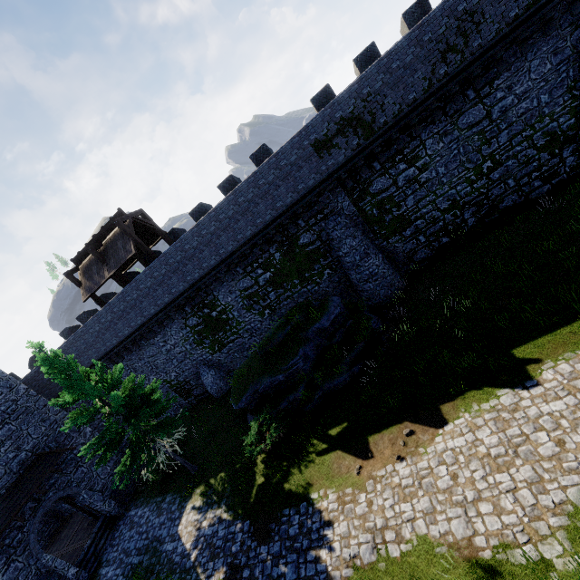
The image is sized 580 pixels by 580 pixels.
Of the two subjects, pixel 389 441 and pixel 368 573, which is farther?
pixel 389 441

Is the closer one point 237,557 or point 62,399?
point 237,557

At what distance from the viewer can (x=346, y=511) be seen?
376 inches

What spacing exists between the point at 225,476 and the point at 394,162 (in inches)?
719

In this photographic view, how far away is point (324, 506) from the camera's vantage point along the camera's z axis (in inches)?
401

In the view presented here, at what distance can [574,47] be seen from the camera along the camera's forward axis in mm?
12578

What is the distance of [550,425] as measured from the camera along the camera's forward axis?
7.77 meters

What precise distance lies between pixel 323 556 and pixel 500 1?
21.4 metres

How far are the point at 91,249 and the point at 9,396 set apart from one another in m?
10.1

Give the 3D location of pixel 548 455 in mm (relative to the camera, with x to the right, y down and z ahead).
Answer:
(6555, 4190, 7348)

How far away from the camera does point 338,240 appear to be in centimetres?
1656

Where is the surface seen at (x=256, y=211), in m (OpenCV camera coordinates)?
(-1.86, -4.40, 16.28)

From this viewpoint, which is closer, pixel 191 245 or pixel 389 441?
pixel 389 441

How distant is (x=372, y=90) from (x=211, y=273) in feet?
42.7

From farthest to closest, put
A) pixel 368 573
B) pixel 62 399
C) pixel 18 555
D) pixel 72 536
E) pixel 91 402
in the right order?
pixel 91 402, pixel 72 536, pixel 18 555, pixel 62 399, pixel 368 573

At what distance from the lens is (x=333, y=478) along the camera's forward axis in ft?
35.7

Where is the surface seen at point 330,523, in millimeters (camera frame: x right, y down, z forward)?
(1335, 7726, 9602)

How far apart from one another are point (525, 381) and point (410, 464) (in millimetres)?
4445

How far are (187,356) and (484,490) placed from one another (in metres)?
19.6

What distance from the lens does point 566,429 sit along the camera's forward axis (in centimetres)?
750

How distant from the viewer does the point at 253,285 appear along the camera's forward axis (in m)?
19.0

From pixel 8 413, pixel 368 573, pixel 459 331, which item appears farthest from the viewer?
pixel 8 413

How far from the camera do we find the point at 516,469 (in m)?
7.55
